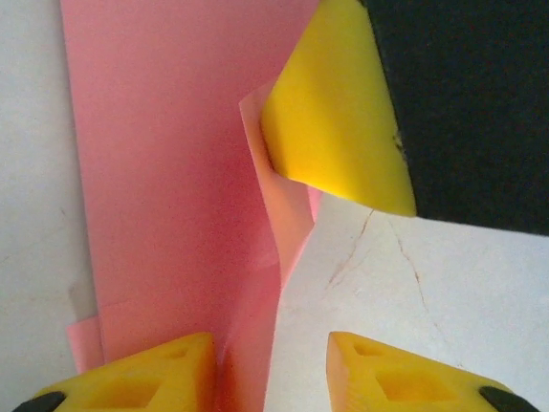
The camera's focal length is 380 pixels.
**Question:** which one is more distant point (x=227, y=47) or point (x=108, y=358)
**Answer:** point (x=227, y=47)

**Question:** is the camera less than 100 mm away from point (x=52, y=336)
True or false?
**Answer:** true

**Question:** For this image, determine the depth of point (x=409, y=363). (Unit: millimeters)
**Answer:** 72 mm

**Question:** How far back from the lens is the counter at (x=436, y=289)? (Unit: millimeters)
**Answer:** 154 mm

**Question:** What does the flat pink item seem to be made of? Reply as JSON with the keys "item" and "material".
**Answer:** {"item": "flat pink item", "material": "paper"}

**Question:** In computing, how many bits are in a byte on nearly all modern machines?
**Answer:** Eight bits

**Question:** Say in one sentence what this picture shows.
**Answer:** A close view from a gripper shows folded pink paper on a pale surface, with a yellow and black object at the upper right touching the paper.

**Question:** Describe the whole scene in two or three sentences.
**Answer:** Pink paper with a folded edge lies on a pale, marbled surface that has some thin brownish cracks or veins. A yellow piece attached to something flat and black comes in from the upper right and meets the fold. Two yellow gripper fingers with dark parts show along the bottom edge.

